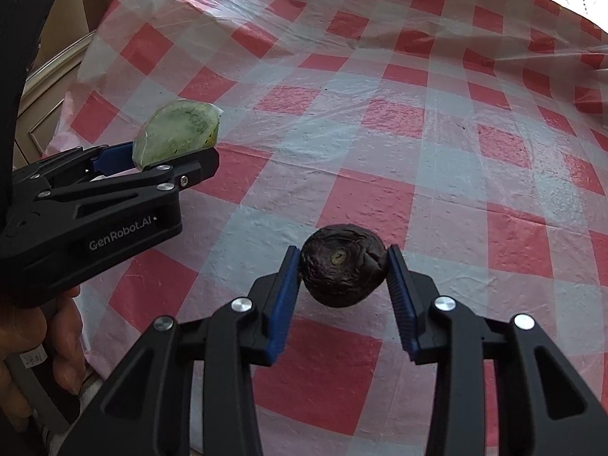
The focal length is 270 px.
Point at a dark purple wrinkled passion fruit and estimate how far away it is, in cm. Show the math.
Location: (342, 271)
Edge pixels: (306, 288), (379, 237)
Span in pixels = sqrt((379 - 306)^2 + (288 - 237)^2) = 89 px
Physical span ≈ 3.7 cm
Depth = focal length * physical span / span in pixels = 270 * 3.7 / 89 = 11.2 cm
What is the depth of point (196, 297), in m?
0.132
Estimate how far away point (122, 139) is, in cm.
22.0
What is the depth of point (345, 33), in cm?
38.1
